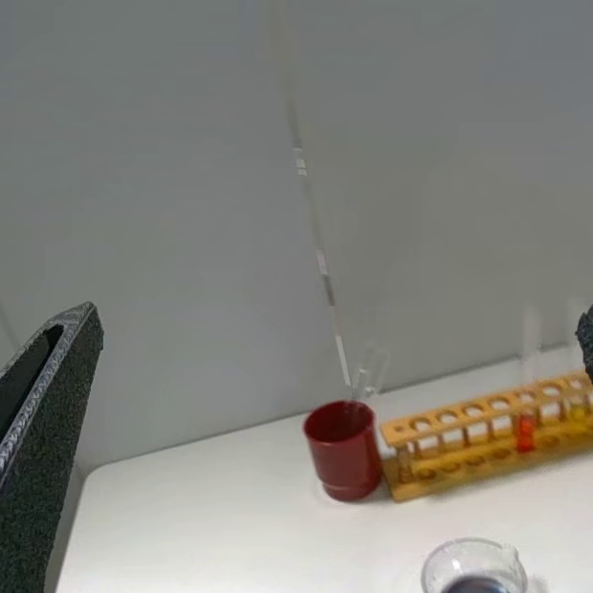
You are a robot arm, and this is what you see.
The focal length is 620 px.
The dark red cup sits 0.67m from the camera.
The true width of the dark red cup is 0.07m.
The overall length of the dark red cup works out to 0.11m.
